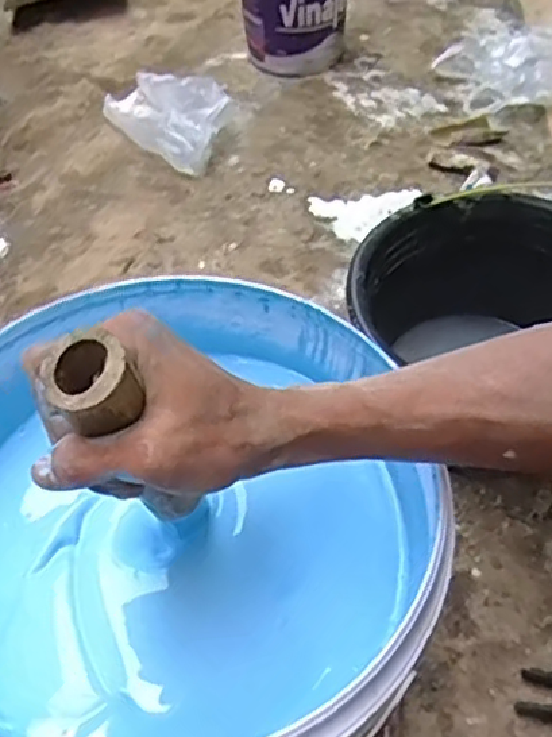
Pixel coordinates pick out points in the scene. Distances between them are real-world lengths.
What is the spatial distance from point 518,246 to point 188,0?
92.6 cm

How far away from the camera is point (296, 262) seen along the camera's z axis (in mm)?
1053

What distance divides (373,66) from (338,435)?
1133mm

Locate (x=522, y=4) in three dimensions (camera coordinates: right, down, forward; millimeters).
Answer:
(450, -657, 1465)

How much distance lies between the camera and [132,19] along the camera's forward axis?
1.442 meters

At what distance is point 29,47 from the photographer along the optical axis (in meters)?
1.391

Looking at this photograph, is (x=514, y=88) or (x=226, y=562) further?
(x=514, y=88)

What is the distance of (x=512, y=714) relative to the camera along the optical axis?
0.676 meters

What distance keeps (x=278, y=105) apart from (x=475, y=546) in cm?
80.9

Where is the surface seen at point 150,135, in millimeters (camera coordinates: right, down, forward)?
(-183, -338, 1186)

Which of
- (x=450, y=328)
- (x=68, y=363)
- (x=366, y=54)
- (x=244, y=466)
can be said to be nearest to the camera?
(x=68, y=363)

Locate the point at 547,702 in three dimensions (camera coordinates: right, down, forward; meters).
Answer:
(0.247, 0.304, 0.681)

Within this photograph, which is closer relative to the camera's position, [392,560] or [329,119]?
[392,560]

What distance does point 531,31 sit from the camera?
1388 mm

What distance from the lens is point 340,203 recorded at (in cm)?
114.0

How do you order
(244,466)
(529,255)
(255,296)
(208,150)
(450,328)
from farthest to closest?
(208,150)
(450,328)
(529,255)
(255,296)
(244,466)

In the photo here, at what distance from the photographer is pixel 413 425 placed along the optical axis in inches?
13.98

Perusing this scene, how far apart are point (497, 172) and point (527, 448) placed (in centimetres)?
88.9

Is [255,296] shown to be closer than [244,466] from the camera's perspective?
No

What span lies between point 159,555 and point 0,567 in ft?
0.312

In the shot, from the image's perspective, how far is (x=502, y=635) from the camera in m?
0.727

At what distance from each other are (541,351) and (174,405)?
16.4 cm

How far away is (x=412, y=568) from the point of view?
0.469 m
